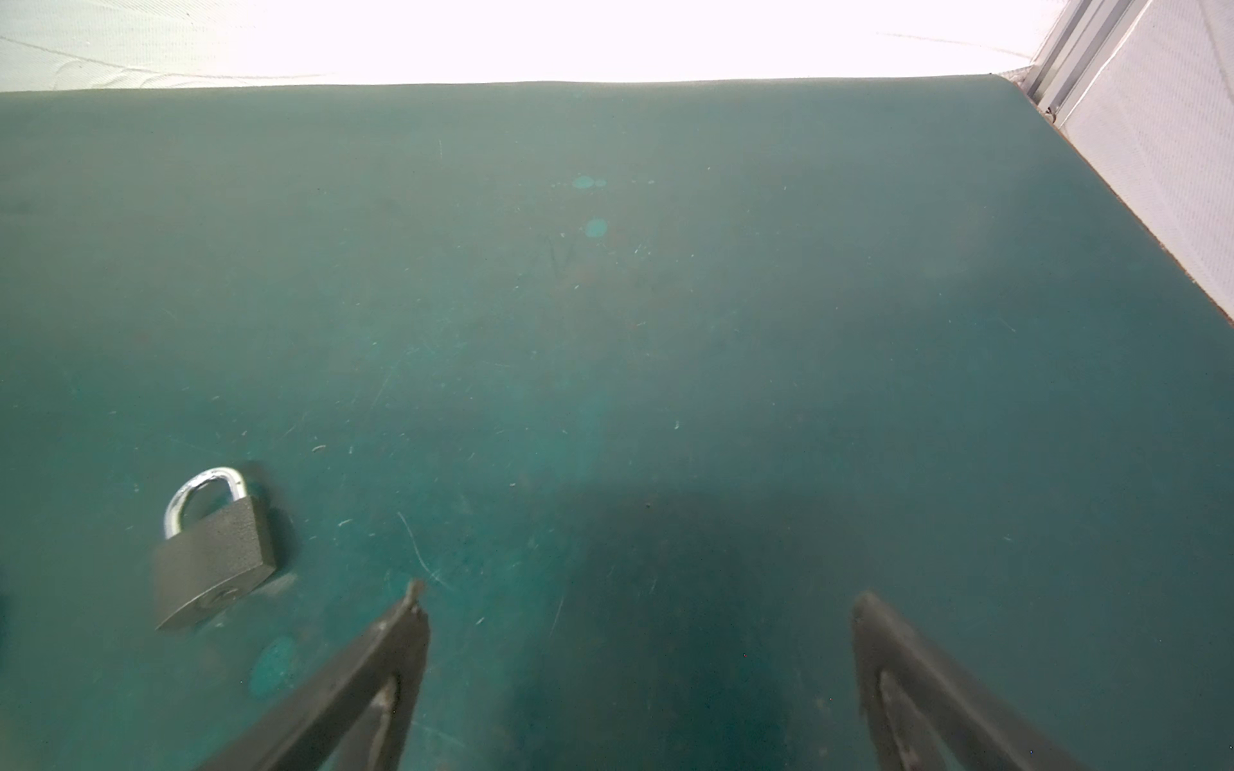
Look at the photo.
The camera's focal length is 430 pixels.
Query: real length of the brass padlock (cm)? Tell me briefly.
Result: About 5.0 centimeters, I think.
